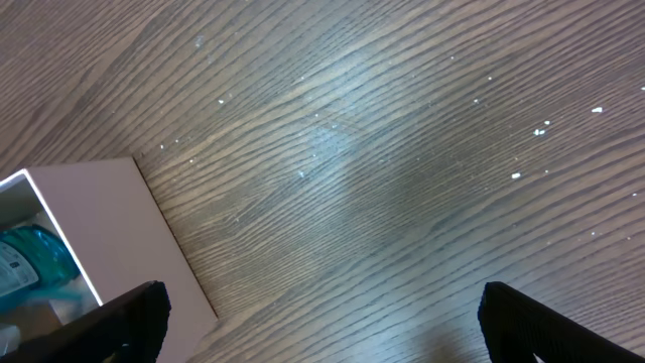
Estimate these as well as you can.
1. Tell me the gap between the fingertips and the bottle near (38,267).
357 millimetres
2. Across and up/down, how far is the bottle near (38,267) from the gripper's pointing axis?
left: 276 millimetres, down: 138 millimetres
